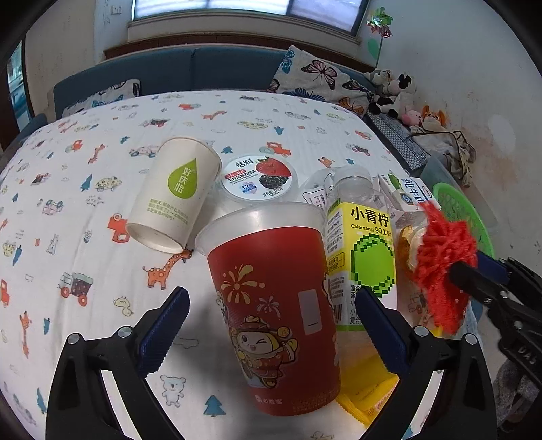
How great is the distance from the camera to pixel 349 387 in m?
0.11

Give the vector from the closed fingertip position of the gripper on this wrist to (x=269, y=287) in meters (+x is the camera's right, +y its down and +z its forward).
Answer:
(0.000, -0.007, -0.033)

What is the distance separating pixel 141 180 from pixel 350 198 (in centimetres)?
22.9

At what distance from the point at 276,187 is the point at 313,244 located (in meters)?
0.11

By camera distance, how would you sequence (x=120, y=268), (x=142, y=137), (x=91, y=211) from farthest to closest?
(x=142, y=137) > (x=91, y=211) > (x=120, y=268)

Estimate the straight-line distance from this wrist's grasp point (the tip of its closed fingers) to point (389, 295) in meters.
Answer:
0.09

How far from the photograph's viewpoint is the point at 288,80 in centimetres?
89.1

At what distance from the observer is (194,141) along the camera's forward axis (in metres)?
0.15

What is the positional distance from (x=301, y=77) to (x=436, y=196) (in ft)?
3.11

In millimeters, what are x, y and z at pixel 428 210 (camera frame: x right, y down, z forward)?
(125, -16, 129)

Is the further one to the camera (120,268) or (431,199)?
(431,199)

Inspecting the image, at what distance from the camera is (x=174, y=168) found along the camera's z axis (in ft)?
0.47

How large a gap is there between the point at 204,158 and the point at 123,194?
123 mm

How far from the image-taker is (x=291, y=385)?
0.275 ft

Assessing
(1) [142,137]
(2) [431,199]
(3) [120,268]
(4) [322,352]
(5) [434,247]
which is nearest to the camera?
(4) [322,352]

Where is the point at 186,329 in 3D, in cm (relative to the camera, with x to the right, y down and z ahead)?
(-6.4, 7.6, 13.8)

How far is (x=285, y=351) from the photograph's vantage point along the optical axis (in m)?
0.09

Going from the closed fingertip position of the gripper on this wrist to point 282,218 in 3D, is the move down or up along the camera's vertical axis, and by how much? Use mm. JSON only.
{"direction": "up", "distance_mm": 41}

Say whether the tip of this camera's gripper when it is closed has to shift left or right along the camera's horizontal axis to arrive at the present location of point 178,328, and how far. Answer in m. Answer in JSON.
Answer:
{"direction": "left", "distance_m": 0.047}

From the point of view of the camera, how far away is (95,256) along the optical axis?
149 millimetres

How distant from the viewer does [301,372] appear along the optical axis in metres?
0.09

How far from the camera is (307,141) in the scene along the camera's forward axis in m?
0.32

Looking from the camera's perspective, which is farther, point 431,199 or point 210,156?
point 431,199

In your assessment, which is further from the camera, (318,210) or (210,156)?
(210,156)

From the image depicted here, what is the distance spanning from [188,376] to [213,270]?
0.290 feet

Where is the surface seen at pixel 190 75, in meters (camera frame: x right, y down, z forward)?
(-0.439, -0.854, 0.850)

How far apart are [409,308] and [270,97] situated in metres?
0.48
